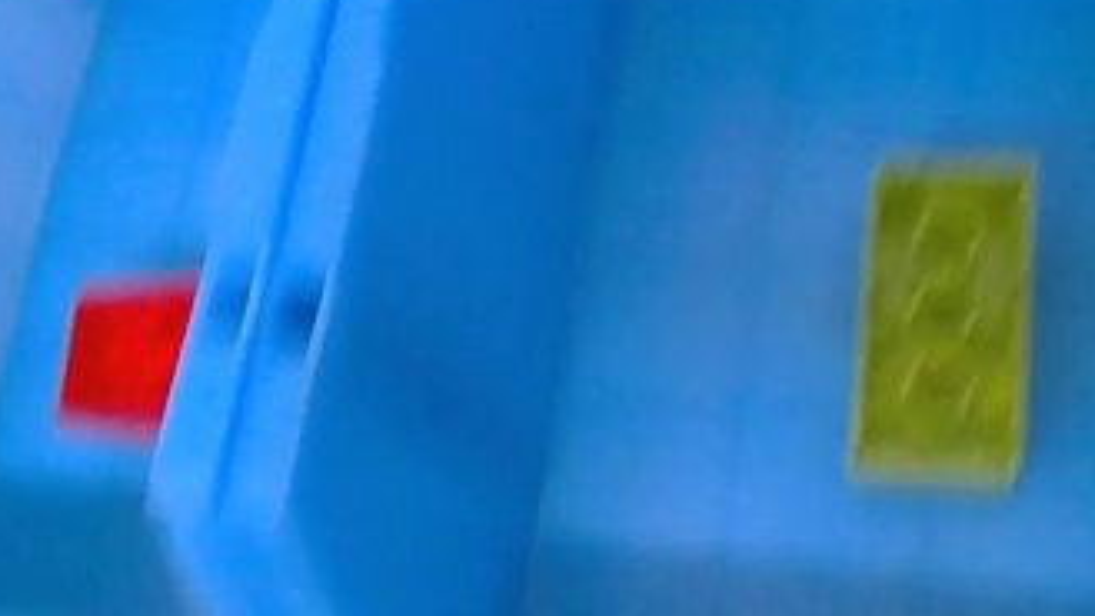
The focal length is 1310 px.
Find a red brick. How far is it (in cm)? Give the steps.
Location: (128, 347)
Edge pixels: (106, 424), (139, 281)
Size in the image = sqrt((139 - 106)^2 + (424 - 281)^2) = 147 px
True size ≈ 3.4 cm
Distance = focal length * true size / size in the image = 1310 * 3.4 / 147 = 30.3 cm
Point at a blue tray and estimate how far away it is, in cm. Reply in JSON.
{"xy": [470, 294], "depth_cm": 24.5}
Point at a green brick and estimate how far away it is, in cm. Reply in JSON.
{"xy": [950, 321], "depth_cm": 25.9}
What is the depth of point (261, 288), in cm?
19.7
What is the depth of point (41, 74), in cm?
34.7
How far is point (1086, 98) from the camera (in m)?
0.286
